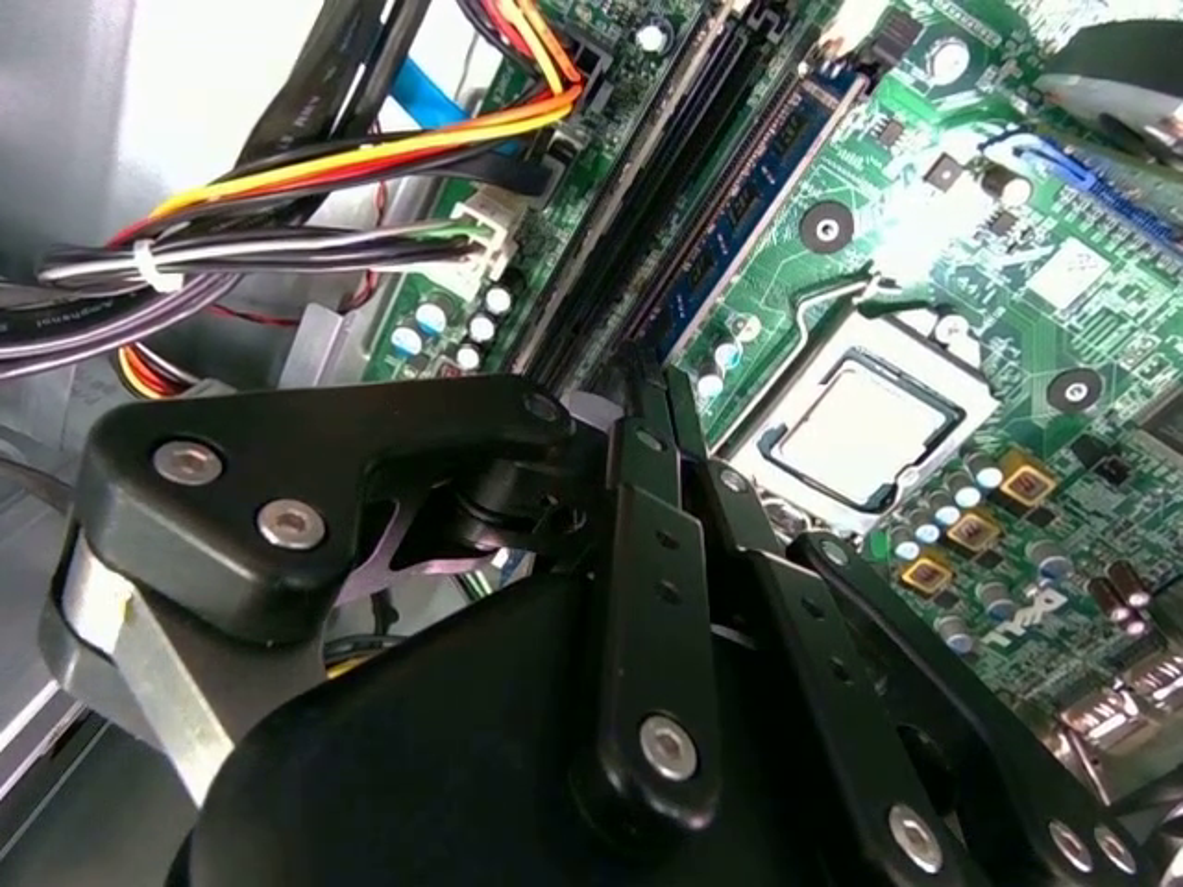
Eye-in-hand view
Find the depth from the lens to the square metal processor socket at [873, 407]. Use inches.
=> 7.1 inches from the camera.
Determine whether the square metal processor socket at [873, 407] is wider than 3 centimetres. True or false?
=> true
